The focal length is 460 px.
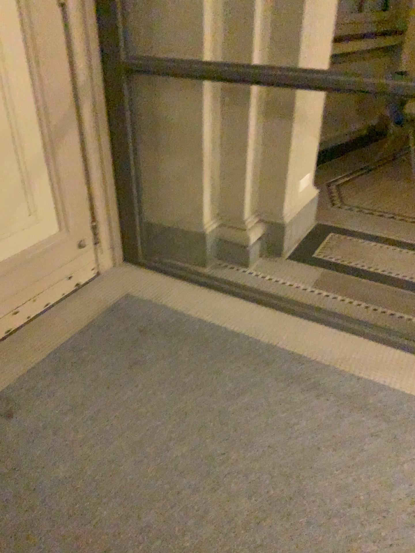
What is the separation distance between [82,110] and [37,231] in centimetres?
66

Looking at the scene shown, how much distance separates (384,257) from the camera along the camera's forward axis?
2.94 m

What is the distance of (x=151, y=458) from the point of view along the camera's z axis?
5.45ft

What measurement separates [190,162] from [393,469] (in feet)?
5.88

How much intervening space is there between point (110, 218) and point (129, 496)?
1624 mm

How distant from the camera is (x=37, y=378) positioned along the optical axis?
2010 mm

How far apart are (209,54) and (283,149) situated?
685mm

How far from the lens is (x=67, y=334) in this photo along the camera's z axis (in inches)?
88.8

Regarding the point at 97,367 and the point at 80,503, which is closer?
the point at 80,503

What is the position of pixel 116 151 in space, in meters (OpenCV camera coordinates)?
(-0.50, -0.66, 2.54)

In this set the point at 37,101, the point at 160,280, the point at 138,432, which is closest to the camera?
the point at 138,432

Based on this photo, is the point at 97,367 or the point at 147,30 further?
the point at 147,30

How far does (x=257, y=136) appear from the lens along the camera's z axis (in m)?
2.55

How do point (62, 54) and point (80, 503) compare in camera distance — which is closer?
point (80, 503)

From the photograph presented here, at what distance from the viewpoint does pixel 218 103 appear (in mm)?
2471

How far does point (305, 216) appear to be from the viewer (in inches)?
127

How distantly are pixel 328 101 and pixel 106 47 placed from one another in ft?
9.50

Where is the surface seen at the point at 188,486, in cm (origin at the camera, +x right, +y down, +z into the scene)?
(-6, 74, 156)

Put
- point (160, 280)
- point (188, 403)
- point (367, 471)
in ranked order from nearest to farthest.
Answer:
point (367, 471) < point (188, 403) < point (160, 280)

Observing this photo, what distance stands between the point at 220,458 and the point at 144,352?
667 mm

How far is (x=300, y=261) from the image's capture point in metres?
2.92

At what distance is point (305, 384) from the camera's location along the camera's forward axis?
6.49 ft

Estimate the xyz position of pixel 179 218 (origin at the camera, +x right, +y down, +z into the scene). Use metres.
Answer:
(-0.17, -0.32, 2.79)
